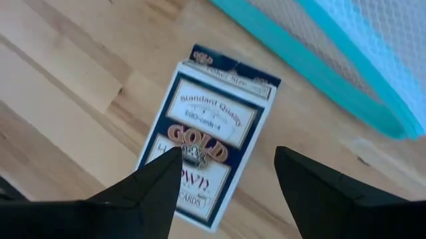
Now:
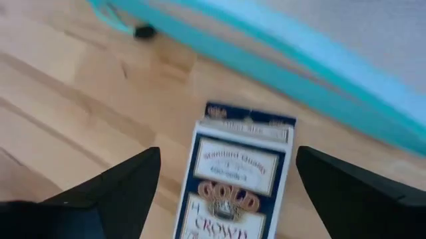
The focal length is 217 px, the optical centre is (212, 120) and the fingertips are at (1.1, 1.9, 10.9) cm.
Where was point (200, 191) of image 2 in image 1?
[169, 133]
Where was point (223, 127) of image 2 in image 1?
[207, 73]
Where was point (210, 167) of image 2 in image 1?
[185, 110]
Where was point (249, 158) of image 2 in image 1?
[227, 107]
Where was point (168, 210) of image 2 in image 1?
[129, 149]
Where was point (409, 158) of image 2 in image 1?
[372, 136]
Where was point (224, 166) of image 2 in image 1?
[200, 111]
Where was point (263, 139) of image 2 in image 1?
[245, 92]
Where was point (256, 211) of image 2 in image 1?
[223, 162]
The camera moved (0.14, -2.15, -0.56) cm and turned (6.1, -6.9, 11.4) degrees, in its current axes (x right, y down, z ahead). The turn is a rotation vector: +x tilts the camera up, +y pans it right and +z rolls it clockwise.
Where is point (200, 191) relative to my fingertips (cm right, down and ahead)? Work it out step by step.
In image 1: (169, 133)
Lens distortion: small
With the camera's turn undone = (169, 133) rotated by (-6.1, 6.9, -11.4) degrees = (201, 162)
Shift in y = 162 - 191 = -29 px
Pixels from centre = 162 - 120 = 42 px
Depth = (focal length * move down - pixels from centre * move ahead) / shift = (217 * (-2.15) - 42 * (-0.56)) / (-29) = (-466.55 - (-23.52)) / (-29) = -443.03 / (-29) = 15.3 cm
Right of the camera = (x - centre x) * depth / focal length = (200 - 212) * 15.3 / 217 = -0.8 cm
Down from the camera = (y - centre y) * depth / focal length = (191 - 120) * 15.3 / 217 = 5.0 cm
From the fingertips = (right, down, depth) - fingertips = (-0.8, 5.0, 15.3) - (1.1, 1.9, 10.9) = (-1.9, 3.1, 4.4) cm
Between the fingers? no
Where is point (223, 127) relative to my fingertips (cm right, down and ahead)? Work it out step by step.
In image 1: (207, 73)
Lens distortion: small
With the camera's turn undone = (207, 73) rotated by (-6.1, 6.9, -11.4) degrees = (226, 96)
Shift in y = 96 - 127 = -31 px
Pixels from centre = 96 - 120 = -24 px
Depth = (focal length * move down - pixels from centre * move ahead) / shift = (217 * (-2.15) - (-24) * (-0.56)) / (-31) = (-466.55 - 13.44) / (-31) = -479.99 / (-31) = 15.5 cm
Right of the camera = (x - centre x) * depth / focal length = (223 - 212) * 15.5 / 217 = 0.8 cm
Down from the camera = (y - centre y) * depth / focal length = (127 - 120) * 15.5 / 217 = 0.5 cm
From the fingertips = (right, down, depth) - fingertips = (0.8, 0.5, 15.5) - (1.1, 1.9, 10.9) = (-0.3, -1.4, 4.6) cm
Between the fingers? no
